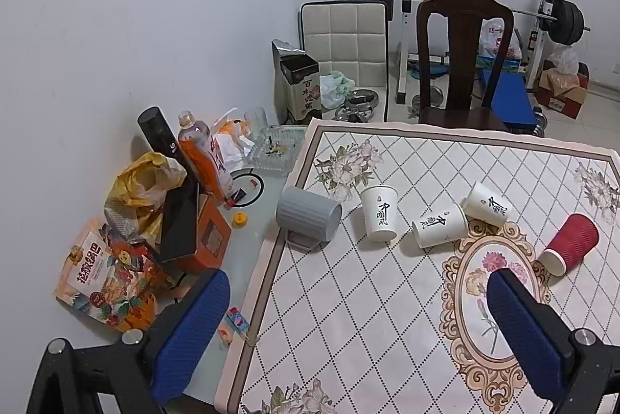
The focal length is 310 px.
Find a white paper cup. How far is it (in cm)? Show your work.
Pixel: (380, 211)
Edges: (379, 186), (379, 241)
Apparent span = 241 - 186 = 55 px
Real span ≈ 10.2 cm
Depth = focal length × real span / apparent span = 310 × 10.2 / 55 = 57.5 cm
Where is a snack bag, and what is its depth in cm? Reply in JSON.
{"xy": [111, 280], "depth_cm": 39.5}
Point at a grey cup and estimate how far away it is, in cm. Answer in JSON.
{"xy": [309, 218], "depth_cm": 54.3}
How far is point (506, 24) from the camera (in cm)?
109.2
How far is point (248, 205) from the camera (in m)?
0.66
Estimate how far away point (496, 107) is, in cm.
163.0
